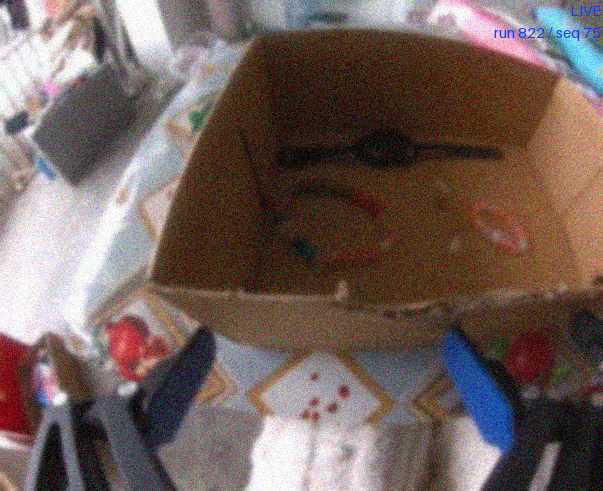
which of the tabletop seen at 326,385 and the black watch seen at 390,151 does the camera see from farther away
black watch
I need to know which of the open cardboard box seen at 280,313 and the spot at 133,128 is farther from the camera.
spot at 133,128
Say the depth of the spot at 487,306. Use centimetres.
7.1
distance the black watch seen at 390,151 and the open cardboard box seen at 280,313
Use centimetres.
20.2
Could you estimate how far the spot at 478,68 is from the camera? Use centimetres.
18.1
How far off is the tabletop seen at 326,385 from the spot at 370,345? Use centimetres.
4.5
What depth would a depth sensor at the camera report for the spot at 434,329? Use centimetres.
10.1
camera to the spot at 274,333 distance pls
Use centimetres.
12.1
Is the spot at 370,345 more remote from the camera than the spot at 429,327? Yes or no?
Yes.
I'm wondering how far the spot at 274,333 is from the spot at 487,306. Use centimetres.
8.8
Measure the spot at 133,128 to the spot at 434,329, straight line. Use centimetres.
165.8
